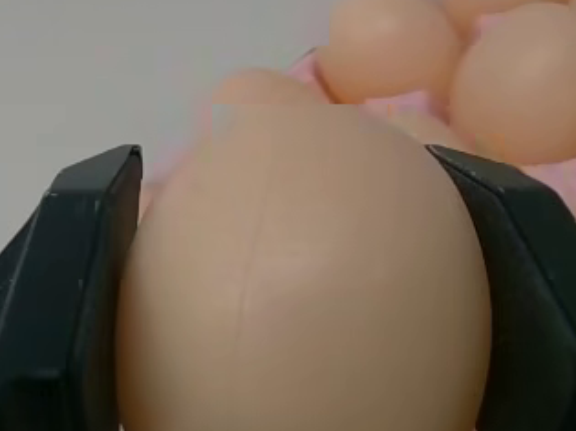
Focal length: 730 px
In the actual world, the smooth tan egg at x=300, y=327 is how far from the spot at x=335, y=70?
(1) 13.5 centimeters
(2) 9.3 centimeters
(3) 28.2 centimeters
(4) 19.5 centimeters
1
Could you estimate how far the smooth tan egg at x=300, y=327 is from the camera?
(1) 2.0 centimeters
(2) 6.9 centimeters
(3) 3.8 centimeters
2
Who's closer to the camera, the spot at x=416, y=395 or the spot at x=335, y=70?
(1) the spot at x=416, y=395
(2) the spot at x=335, y=70
1
From the camera, how far is the spot at x=445, y=422?
(1) 7.5 centimeters
(2) 11.6 centimeters
(3) 4.8 centimeters
(4) 18.2 centimeters
1
